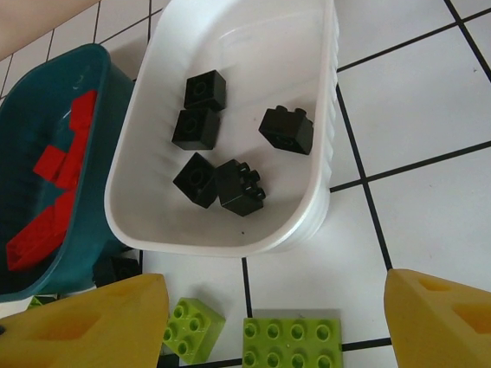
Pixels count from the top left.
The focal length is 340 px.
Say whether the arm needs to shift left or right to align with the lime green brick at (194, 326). Left
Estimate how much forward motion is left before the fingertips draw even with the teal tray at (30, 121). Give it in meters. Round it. 0.30 meters
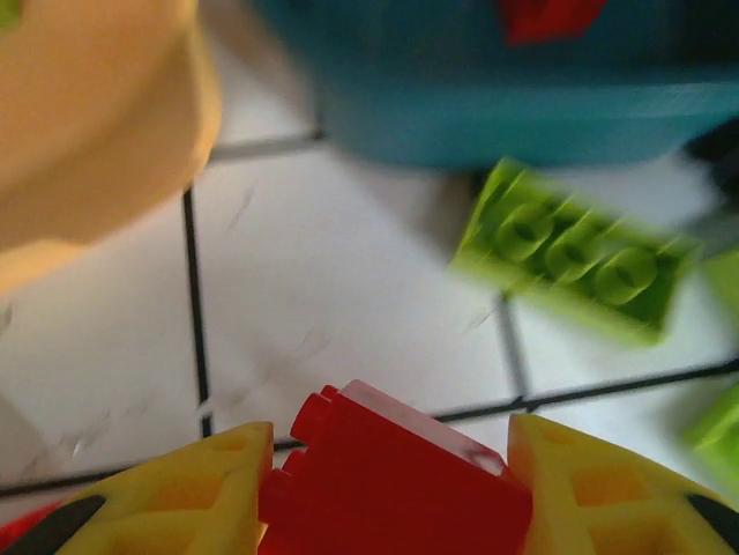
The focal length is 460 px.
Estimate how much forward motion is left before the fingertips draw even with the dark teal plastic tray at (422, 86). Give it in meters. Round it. 0.03 meters
